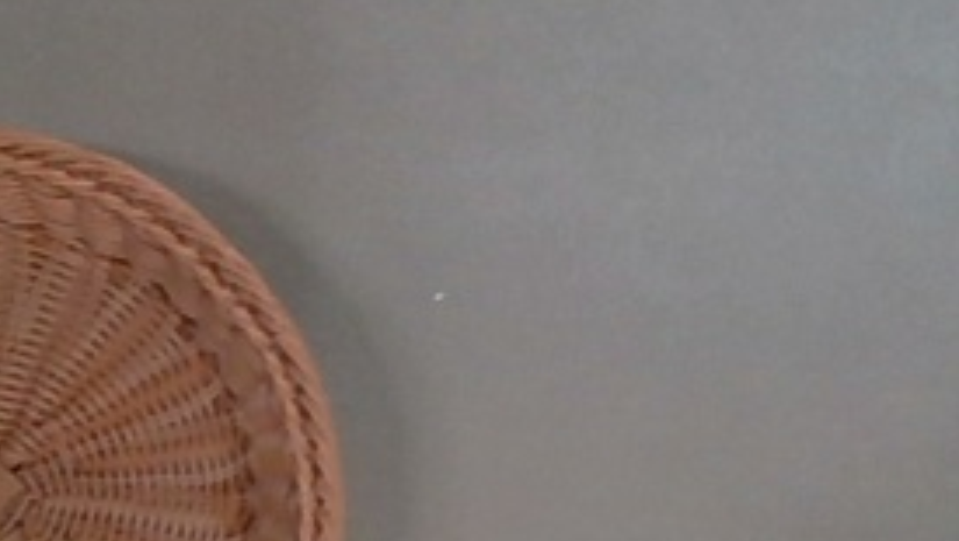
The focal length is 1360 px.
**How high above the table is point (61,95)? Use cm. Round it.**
Approx. 0 cm.

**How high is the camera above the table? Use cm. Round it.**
Approx. 55 cm.

